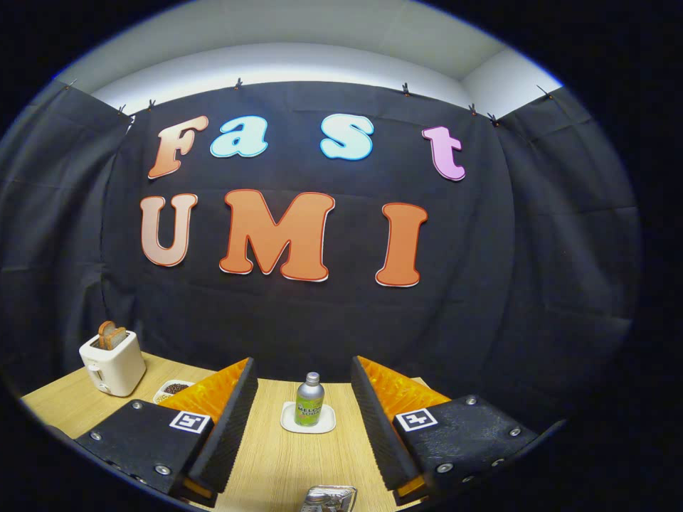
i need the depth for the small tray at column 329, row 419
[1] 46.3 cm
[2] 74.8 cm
1
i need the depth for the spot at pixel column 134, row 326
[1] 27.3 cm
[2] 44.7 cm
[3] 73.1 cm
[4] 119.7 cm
3
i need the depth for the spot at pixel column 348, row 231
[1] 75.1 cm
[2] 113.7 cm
1
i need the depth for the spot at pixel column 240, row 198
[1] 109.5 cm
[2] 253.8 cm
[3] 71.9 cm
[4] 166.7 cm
3
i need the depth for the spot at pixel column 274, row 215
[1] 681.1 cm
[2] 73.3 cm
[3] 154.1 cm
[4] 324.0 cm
2
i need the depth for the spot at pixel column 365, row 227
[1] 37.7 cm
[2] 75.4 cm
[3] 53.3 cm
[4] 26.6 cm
2
